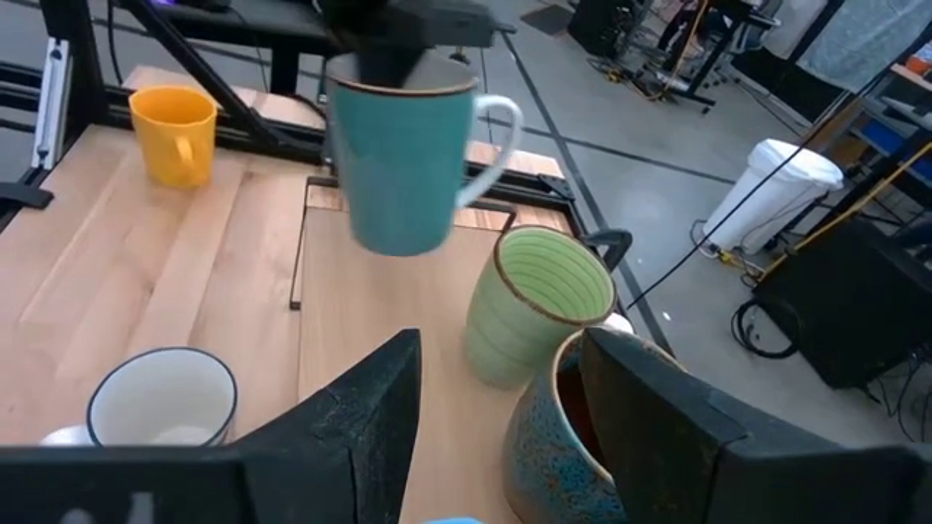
(1) In the direction the fingers point, how far is the blue mug seen at (399, 128) ahead of the jaws?
Solution: Approximately 0.182 m.
(2) Tell me whether the blue mug seen at (399, 128) sits left of the fingers.
Solution: Yes.
